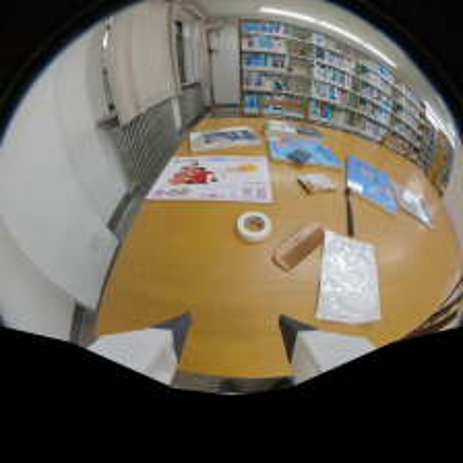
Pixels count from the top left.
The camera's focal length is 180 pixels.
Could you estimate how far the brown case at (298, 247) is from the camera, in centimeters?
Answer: Approx. 31.9 centimeters.
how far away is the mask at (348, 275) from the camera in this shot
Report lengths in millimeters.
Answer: Approx. 275 millimeters.
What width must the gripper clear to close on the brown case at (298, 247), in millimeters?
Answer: Approx. 47 millimeters.
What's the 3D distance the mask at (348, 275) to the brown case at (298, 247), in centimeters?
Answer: Approx. 11.3 centimeters.
